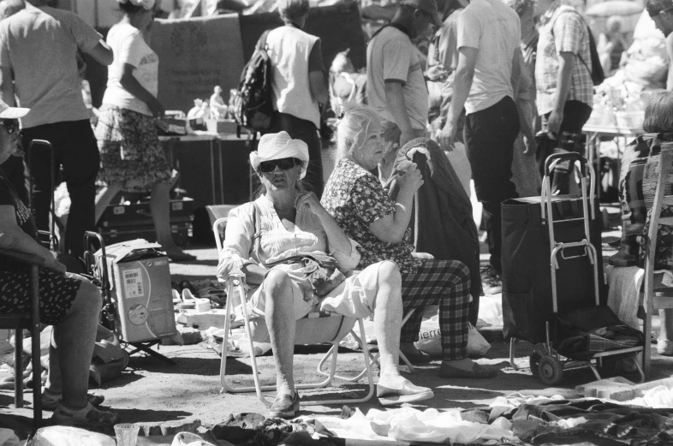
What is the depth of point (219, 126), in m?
20.19
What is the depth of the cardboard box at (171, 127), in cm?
1893.7
